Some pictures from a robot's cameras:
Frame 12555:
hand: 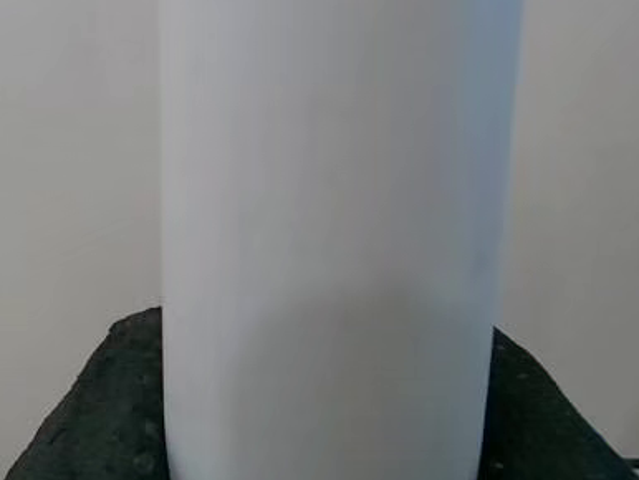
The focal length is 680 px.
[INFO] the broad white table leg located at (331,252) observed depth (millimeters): 57
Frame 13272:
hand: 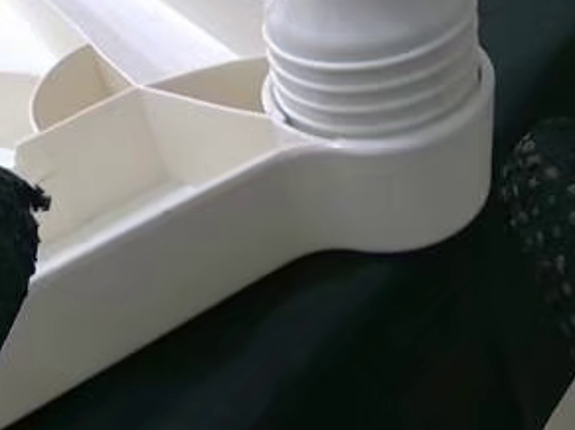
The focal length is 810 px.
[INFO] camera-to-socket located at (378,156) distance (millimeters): 184
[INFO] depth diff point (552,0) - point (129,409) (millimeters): 120
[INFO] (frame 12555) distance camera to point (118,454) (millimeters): 59
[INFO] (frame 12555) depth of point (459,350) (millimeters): 62
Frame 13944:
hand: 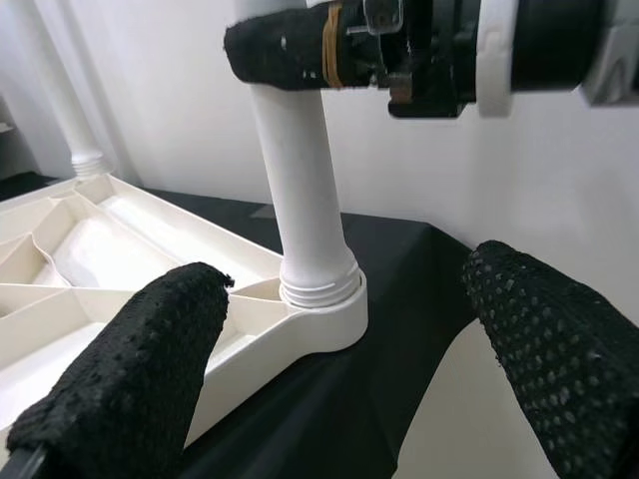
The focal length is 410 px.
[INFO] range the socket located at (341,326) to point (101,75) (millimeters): 657
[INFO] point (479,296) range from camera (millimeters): 92
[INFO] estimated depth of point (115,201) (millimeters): 550
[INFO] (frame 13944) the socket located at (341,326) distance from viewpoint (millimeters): 259
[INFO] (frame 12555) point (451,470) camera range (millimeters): 63
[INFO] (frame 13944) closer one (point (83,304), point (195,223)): point (83,304)
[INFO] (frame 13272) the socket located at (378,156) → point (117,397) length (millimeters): 77
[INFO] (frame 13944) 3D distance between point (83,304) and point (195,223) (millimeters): 135
